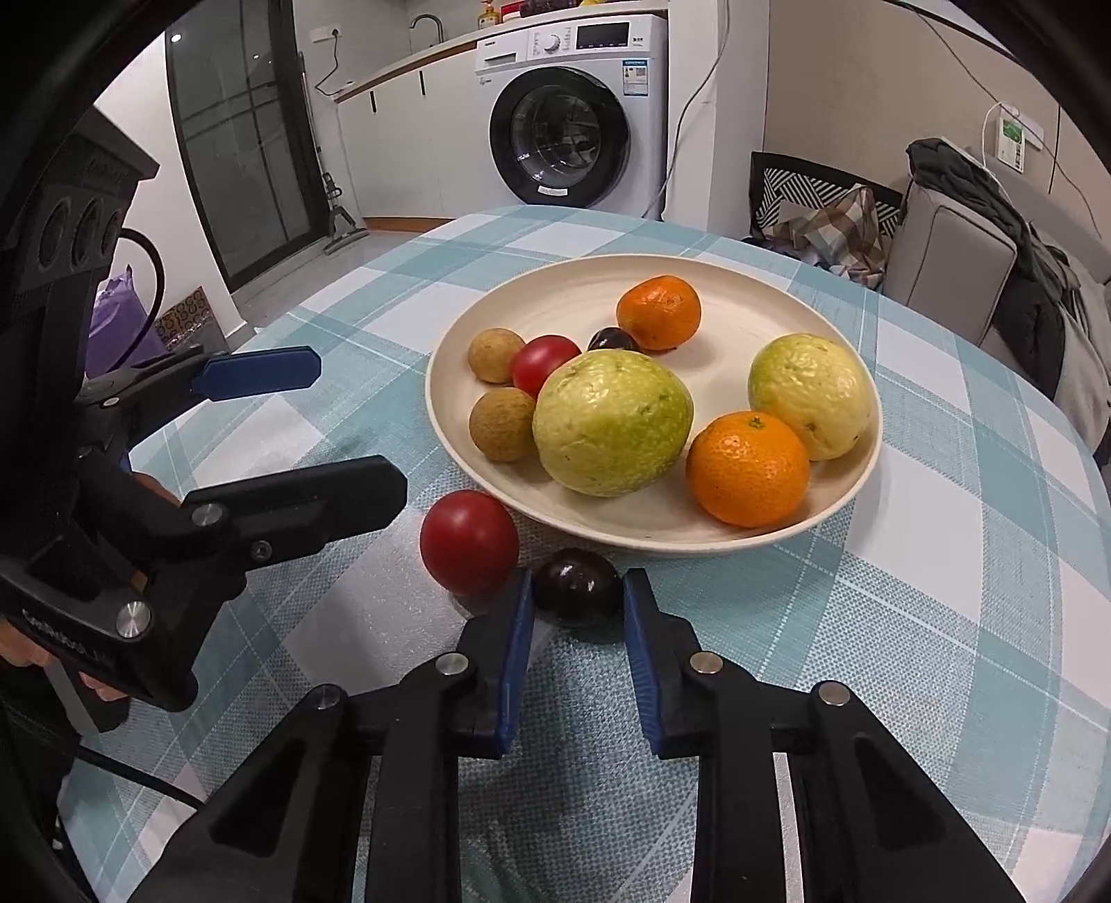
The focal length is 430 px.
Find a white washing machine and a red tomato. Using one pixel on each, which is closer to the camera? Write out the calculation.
White washing machine: at (603, 120), depth: about 78.7 cm
Red tomato: at (469, 534), depth: about 11.4 cm
Compare the depths: 11.4 < 78.7
Closer: red tomato
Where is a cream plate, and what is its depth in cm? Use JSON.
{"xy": [569, 299], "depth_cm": 23.0}
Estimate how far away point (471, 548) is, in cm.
11.4
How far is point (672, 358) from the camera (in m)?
0.199
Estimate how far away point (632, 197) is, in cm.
96.4
